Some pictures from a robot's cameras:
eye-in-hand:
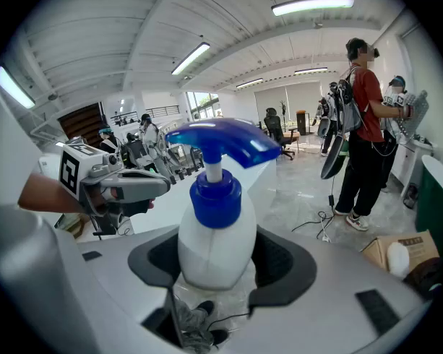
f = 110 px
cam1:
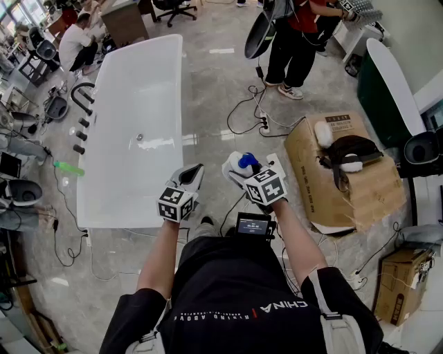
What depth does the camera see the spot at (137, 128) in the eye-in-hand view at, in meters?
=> 6.27
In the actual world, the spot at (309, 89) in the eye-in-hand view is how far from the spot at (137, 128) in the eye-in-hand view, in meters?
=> 10.49
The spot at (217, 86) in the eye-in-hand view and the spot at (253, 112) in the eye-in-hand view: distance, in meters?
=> 2.38
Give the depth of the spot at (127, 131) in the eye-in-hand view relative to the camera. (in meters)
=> 5.82
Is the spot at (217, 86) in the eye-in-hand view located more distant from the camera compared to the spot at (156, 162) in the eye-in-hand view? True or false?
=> True.
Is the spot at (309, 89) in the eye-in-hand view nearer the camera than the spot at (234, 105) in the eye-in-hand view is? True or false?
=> True.
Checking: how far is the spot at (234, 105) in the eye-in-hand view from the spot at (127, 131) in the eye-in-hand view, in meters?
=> 7.40
